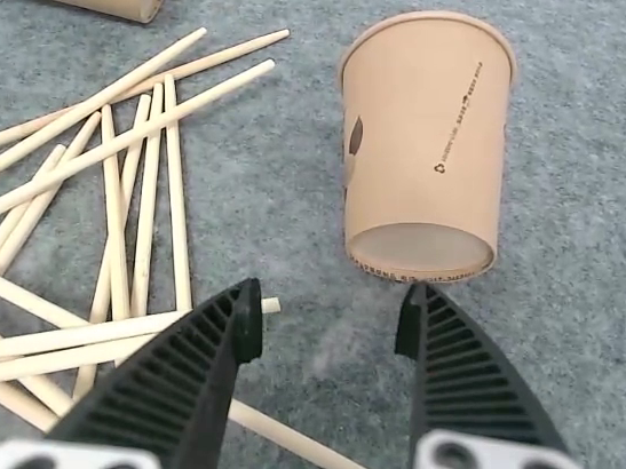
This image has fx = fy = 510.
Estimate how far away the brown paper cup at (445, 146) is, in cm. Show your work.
Real span ≈ 5.5 cm
Edge pixels: (345, 146), (502, 146)
Span in pixels = 502 - 345 = 157 px
Depth = focal length · real span / span in pixels = 510 · 5.5 / 157 = 17.9 cm
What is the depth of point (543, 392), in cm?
18.6
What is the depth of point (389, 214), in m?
0.17
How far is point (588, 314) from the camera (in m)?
0.20
